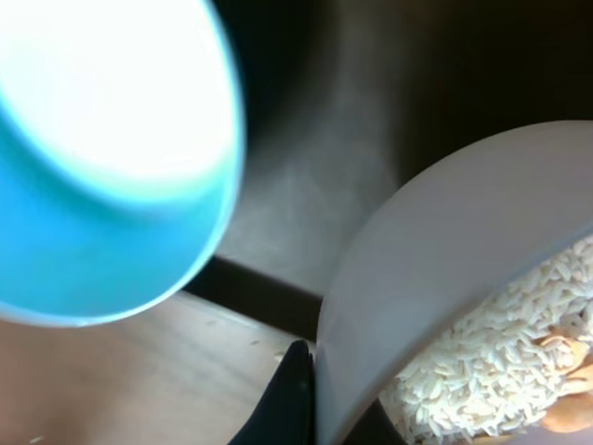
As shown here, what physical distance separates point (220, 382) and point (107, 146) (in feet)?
0.380

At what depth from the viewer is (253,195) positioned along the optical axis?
15.8 cm

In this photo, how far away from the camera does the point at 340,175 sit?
15.0 cm

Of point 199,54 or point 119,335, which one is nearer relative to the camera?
point 199,54

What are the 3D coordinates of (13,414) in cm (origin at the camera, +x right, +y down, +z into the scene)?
(-15.0, 10.2, 22.8)

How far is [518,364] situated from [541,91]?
0.086m

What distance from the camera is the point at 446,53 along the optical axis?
0.129 meters

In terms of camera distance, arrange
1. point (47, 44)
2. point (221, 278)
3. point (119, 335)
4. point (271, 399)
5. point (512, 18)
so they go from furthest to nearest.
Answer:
1. point (119, 335)
2. point (221, 278)
3. point (47, 44)
4. point (512, 18)
5. point (271, 399)

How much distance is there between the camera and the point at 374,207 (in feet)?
0.500

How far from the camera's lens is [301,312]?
17.5cm

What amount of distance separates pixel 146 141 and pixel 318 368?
10.7cm

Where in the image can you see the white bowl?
(488, 237)

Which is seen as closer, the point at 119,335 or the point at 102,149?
the point at 102,149

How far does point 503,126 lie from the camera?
13.5 cm

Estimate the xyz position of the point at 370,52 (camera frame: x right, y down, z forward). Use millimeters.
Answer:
(24, -54, 132)

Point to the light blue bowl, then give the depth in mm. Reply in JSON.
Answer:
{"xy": [60, 159], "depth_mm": 157}

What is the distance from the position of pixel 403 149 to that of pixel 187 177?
0.251ft

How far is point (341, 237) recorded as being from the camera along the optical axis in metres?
0.159

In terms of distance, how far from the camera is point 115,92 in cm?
14.6
